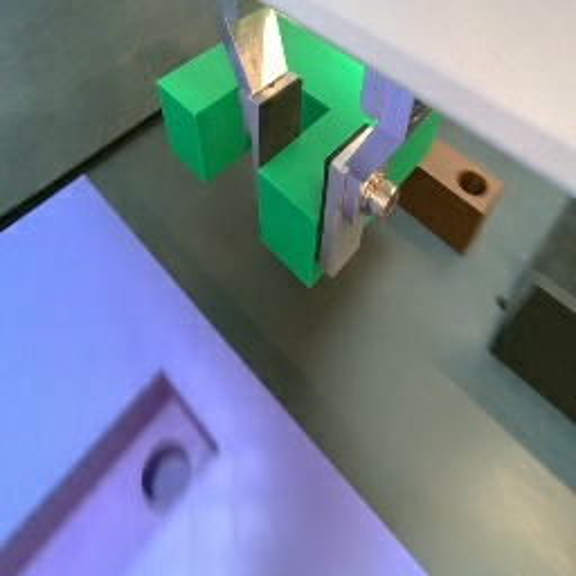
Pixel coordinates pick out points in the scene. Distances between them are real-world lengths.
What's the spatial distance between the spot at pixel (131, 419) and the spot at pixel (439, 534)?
0.142 m
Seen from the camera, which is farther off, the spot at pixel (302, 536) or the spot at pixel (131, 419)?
the spot at pixel (131, 419)
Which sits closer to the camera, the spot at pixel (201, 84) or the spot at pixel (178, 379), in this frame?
the spot at pixel (178, 379)
